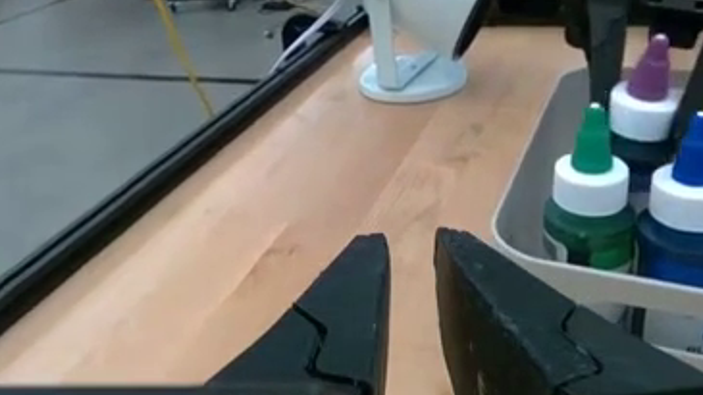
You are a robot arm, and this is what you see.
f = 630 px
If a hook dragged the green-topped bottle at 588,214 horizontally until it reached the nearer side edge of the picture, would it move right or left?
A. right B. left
A
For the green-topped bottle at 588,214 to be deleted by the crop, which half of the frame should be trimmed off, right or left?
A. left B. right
B
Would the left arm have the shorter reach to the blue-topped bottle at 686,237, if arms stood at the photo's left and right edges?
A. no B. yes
A
